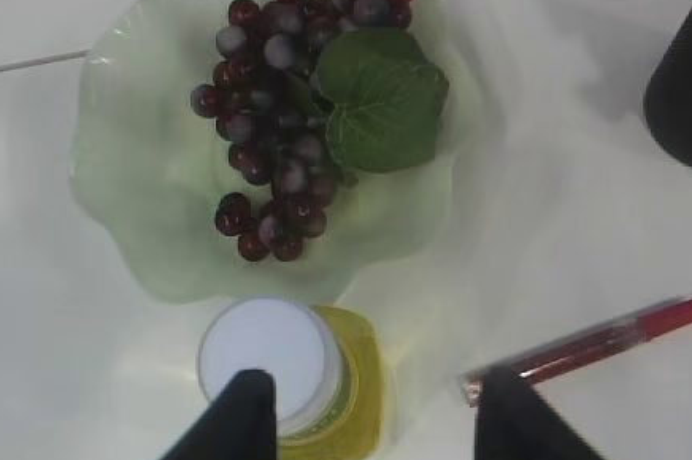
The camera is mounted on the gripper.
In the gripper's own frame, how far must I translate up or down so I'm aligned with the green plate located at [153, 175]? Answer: down: 67 millimetres
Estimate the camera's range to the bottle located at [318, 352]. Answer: 225 millimetres
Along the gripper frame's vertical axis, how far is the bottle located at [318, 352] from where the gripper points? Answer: down: 44 millimetres
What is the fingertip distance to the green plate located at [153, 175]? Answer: 356 millimetres
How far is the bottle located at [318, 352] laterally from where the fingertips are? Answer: left: 15 millimetres
